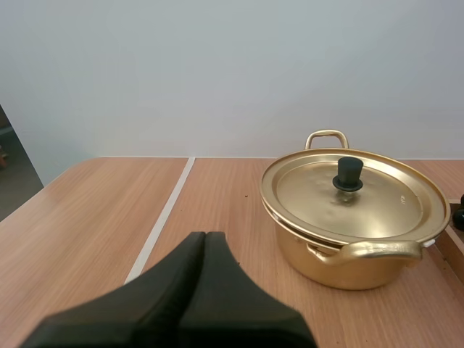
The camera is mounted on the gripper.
Prompt: Am I right that the pot @ <357, 215> is wider than 10 cm?
Response: Yep

